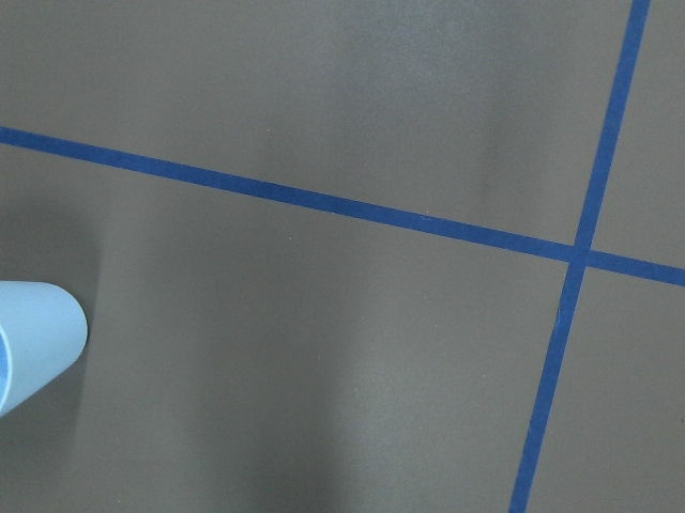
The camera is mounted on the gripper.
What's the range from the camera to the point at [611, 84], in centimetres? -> The camera is 28 centimetres from the point at [611, 84].
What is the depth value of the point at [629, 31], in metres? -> Maybe 0.28 metres.
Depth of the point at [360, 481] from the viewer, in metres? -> I'd say 0.30 metres.
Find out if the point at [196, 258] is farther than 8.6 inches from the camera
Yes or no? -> Yes.
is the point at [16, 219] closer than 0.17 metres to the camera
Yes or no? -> No.
